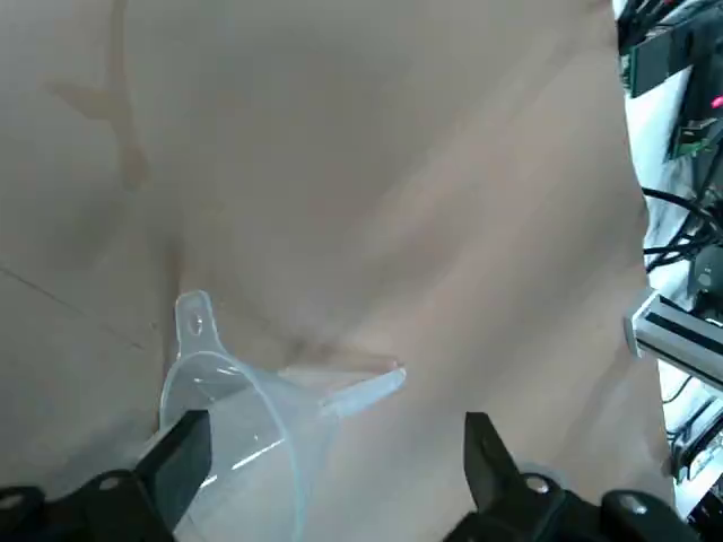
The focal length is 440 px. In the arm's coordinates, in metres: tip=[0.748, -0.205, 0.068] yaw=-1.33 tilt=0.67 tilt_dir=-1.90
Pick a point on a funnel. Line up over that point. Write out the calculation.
Funnel: pixel (272, 426)
Where the gripper would land: (269, 331)
Offset right in the picture ≈ -0.005 m
Offset up in the picture ≈ -0.055 m
Picture right, in the arm's axes = (cos(yaw), sin(yaw)) = (cos(-1.33), sin(-1.33)) = (0.238, -0.971)
Picture up, in the arm's axes = (-sin(yaw), cos(yaw)) = (0.971, 0.238)
Move = offset right × picture right + offset up × picture up = -0.005 × (0.238, -0.971) + (-0.055) × (0.971, 0.238) = (-0.055, -0.008) m
New position = tip + move = (0.748, -0.205) + (-0.055, -0.008) = (0.693, -0.213) m
Length of the move = √((-0.055)² + (-0.008)²) = 0.056 m
Already lined up (within 0.02 m)? 0.056 ≥ 0.02, so no
